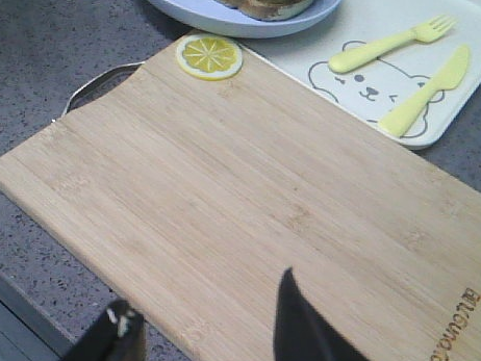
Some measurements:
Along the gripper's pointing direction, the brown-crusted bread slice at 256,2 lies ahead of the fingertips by 40.6 cm.
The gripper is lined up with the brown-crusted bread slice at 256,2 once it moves 4.9 cm to the right and 7.0 cm up.
